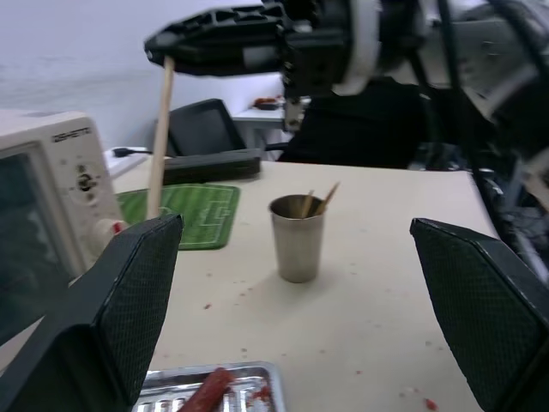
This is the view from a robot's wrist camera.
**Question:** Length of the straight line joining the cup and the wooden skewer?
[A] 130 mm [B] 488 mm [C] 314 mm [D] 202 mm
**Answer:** [D]

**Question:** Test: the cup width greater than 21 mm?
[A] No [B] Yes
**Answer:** [B]

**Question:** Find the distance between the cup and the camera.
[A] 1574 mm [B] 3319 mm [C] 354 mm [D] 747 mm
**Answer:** [C]

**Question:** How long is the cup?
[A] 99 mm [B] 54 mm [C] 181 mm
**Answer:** [A]

